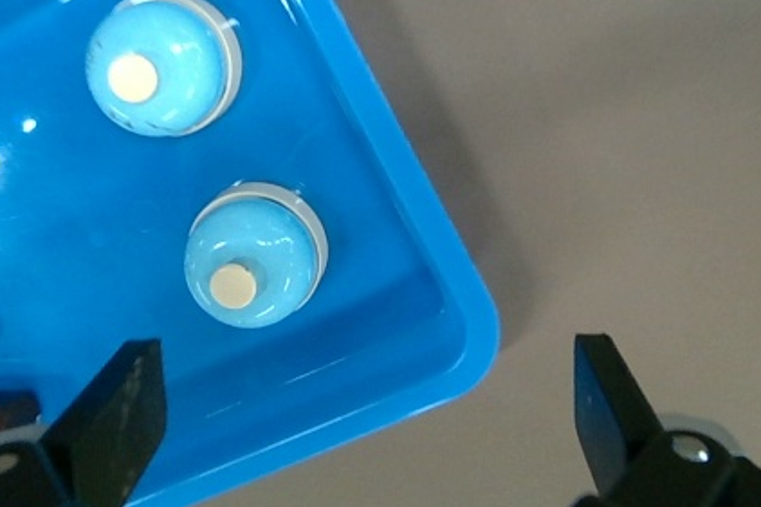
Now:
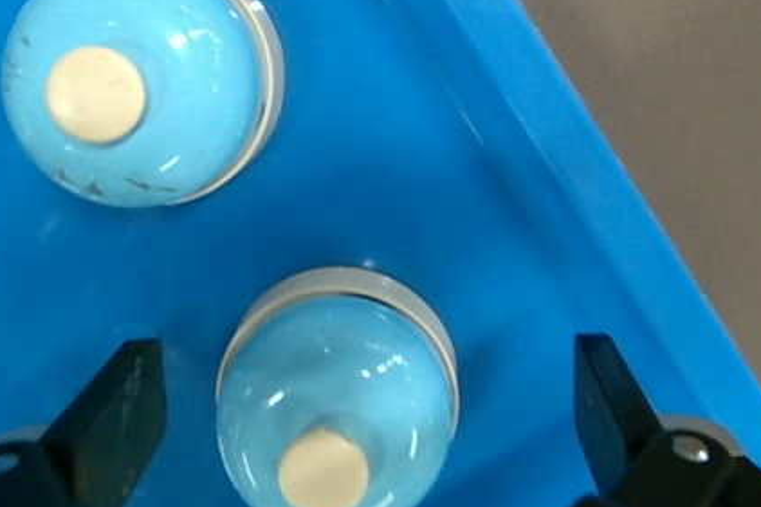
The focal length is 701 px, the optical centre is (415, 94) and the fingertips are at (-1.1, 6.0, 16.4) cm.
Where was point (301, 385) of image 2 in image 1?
[229, 242]
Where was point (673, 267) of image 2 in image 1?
[430, 201]
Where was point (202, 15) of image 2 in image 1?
[192, 35]
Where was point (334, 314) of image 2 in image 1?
[254, 208]
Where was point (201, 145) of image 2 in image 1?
[187, 106]
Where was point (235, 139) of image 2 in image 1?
[207, 103]
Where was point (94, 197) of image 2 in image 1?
[129, 129]
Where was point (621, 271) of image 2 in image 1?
[401, 200]
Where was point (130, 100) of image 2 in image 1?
[150, 82]
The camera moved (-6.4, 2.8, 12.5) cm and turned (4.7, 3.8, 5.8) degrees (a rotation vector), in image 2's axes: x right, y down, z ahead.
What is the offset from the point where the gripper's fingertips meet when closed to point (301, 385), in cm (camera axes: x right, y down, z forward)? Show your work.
In image 1: (229, 242)
Lens distortion: small
Without the rotation = (229, 242) rotated by (-4.7, -3.8, -5.8) degrees = (193, 328)
Disparity in x = 193 - 301 = -108 px
Pixels from centre = 193 - 415 = -222 px
Depth = (focal length · move right - pixels from centre · move ahead) / disparity = (701 · (-6.4) - (-222) · 12.5) / (-108) = (-4486.4 - (-2775)) / (-108) = -1711.4 / (-108) = 15.8 cm
Right of the camera = (x - centre x) · depth / focal length = (301 - 415) · 15.8 / 701 = -2.6 cm
Down from the camera = (y - centre y) · depth / focal length = (385 - 94) · 15.8 / 701 = 6.6 cm
Offset = (right, down, depth) - fingertips = (-2.6, 6.6, 15.8) - (-1.1, 6.0, 16.4) = (-1.5, 0.6, -0.6) cm
If I closed now, would that point be between the fingertips? yes
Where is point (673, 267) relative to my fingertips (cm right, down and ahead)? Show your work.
In image 1: (430, 201)
Lens distortion: small
Without the rotation = (430, 201) rotated by (-4.7, -3.8, -5.8) degrees = (397, 261)
Disparity in x = 397 - 673 = -276 px
Pixels from centre = 397 - 415 = -18 px
Depth = (focal length · move right - pixels from centre · move ahead) / disparity = (701 · (-6.4) - (-18) · 12.5) / (-276) = (-4486.4 - (-225)) / (-276) = -4261.4 / (-276) = 15.4 cm
Right of the camera = (x - centre x) · depth / focal length = (673 - 415) · 15.4 / 701 = 5.7 cm
Down from the camera = (y - centre y) · depth / focal length = (267 - 94) · 15.4 / 701 = 3.8 cm
Offset = (right, down, depth) - fingertips = (5.7, 3.8, 15.4) - (-1.1, 6.0, 16.4) = (6.8, -2.2, -1.0) cm
If I closed now, would that point be between the fingertips? no
